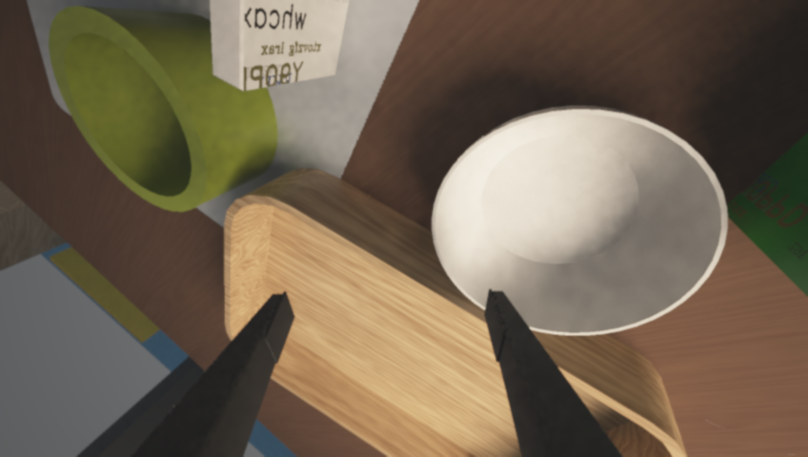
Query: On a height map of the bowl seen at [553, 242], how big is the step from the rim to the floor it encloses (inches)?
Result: 1.2
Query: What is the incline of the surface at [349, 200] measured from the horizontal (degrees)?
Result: 90
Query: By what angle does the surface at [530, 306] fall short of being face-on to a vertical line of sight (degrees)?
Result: 76
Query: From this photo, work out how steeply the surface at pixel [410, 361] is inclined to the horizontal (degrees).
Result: 0
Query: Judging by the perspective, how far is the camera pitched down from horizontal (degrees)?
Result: 52
